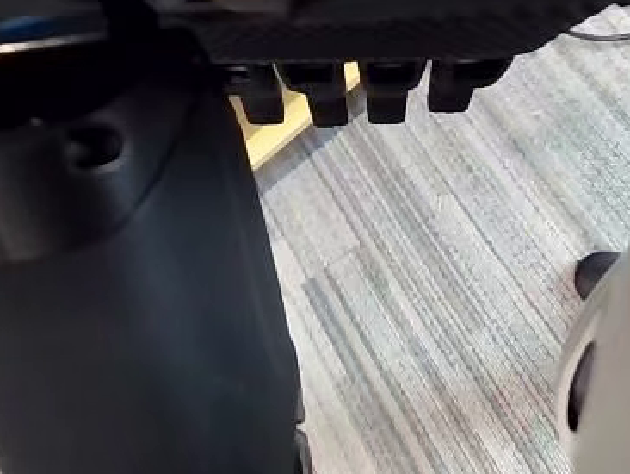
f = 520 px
Query: At what distance from the camera does pixel (352, 254) appear? Answer in cm. No need to be exact.
Result: 64
Query: How far is pixel (494, 237) from where the picture was taken? Answer in cm. No need to be exact.
Result: 57
Query: What depth would a depth sensor at the camera report for pixel (217, 331)? Answer in cm. No need to be exact.
Result: 6
Query: how far is it pixel (352, 254) to pixel (477, 181)
Answer in cm. No need to be exact.
Result: 17
Query: How much distance separates the camera from pixel (427, 192)? Answer in cm. No need to be exact.
Result: 60
Query: Now find how far pixel (534, 459) is from pixel (217, 331). Answer in cm. No need to be exact.
Result: 57
Query: What distance is pixel (534, 459) from the camera at? Answer in cm. No need to be exact.
Result: 54
